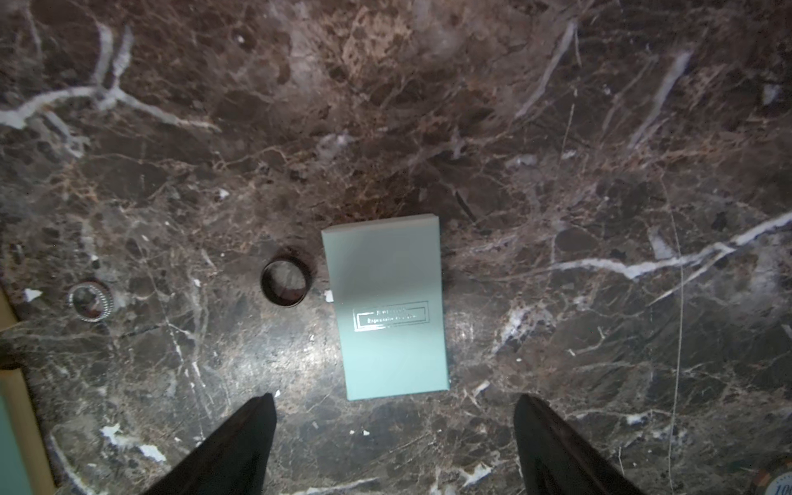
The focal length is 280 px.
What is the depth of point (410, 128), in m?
0.128
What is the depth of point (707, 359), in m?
0.156
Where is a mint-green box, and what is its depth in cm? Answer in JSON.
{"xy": [383, 255], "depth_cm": 12.2}
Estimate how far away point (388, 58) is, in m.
0.122
